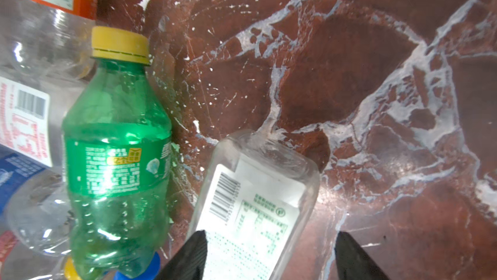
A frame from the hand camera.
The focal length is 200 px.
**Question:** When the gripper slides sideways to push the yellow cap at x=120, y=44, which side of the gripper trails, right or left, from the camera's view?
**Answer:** right

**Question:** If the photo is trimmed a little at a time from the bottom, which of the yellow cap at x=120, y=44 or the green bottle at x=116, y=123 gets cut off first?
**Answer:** the green bottle

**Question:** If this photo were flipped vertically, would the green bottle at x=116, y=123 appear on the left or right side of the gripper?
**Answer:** left

